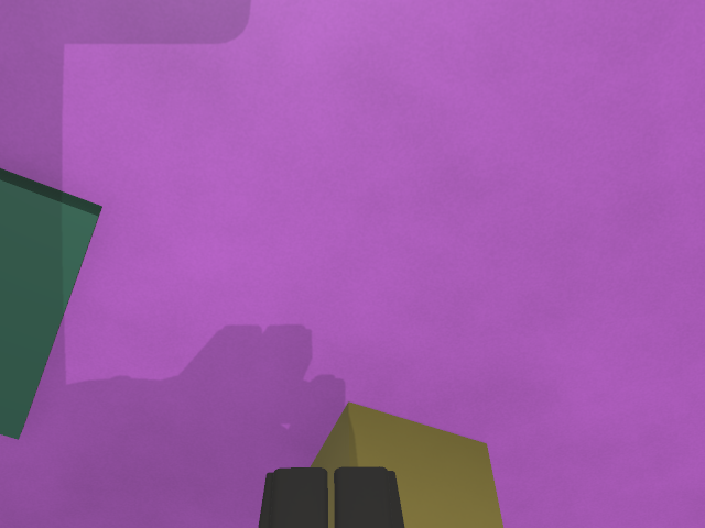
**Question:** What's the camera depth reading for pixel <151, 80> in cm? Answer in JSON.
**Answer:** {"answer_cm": 17.9}

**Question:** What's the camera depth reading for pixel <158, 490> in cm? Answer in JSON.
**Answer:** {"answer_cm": 25.6}

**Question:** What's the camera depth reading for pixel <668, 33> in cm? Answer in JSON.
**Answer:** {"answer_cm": 17.5}

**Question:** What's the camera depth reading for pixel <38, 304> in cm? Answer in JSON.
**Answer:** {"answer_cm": 20.8}

